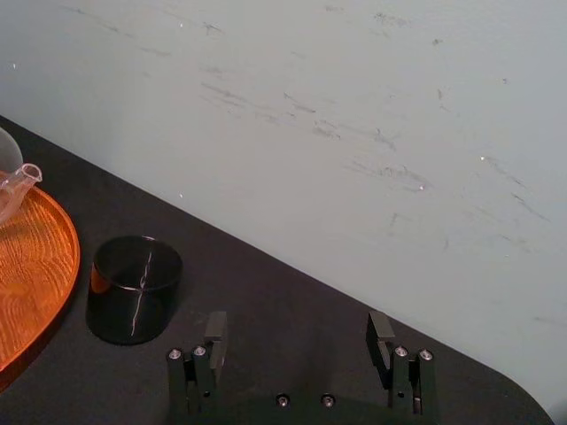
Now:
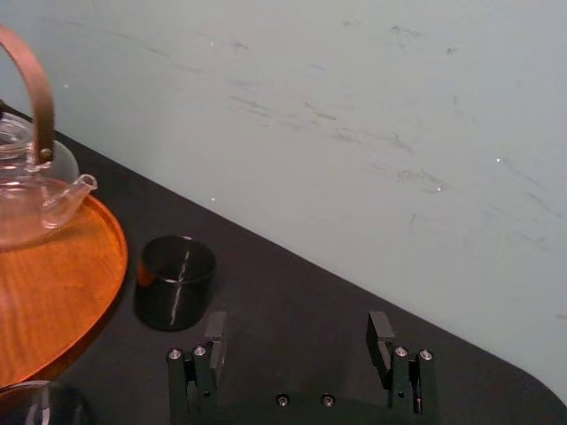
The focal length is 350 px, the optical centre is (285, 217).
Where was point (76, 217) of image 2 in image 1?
[19, 214]
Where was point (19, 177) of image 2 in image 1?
out of view
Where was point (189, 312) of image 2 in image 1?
[151, 323]
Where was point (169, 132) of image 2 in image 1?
[132, 121]
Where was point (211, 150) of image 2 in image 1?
[178, 143]
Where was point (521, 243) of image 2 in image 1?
[502, 245]
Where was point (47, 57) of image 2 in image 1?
out of view
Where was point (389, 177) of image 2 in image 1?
[370, 175]
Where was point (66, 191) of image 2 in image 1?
[5, 183]
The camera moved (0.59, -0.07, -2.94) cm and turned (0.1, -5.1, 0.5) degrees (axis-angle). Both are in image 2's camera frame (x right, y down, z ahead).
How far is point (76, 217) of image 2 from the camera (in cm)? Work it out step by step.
In image 1: (19, 214)
Lens distortion: small
Without the rotation = (19, 214) rotated by (-0.1, 5.1, -0.5) degrees = (65, 217)
Disparity in x = 65 − 76 = -11 px
Pixels from centre = 65 − 285 = -220 px
Depth = (focal length × move right − pixels from centre × move ahead) / disparity = (350 × 0.59 − (-220) × (-2.94)) / (-11) = (206.5 − 646.8) / (-11) = -440.3 / (-11) = 40.0 cm
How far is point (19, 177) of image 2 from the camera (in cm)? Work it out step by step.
In image 1: out of view, so can't triangulate
Depth ≈ 30.2 cm
